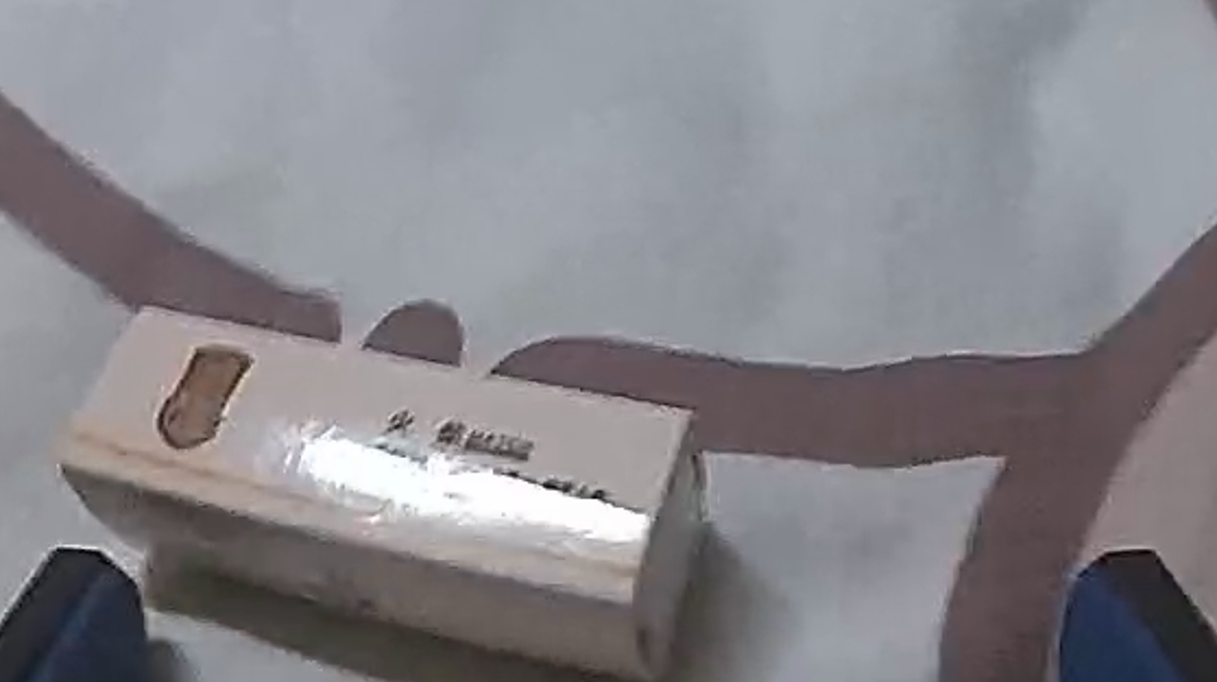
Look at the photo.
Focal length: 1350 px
Question: How wide is the white match box at (374,486), for grasping purposes, in inches? No need to be exact. Return JSON.
Answer: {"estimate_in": 1}

Question: I'd like the distance from the camera to the white match box at (374,486). [inches] No need to be exact. Return JSON.
Answer: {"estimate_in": 4}

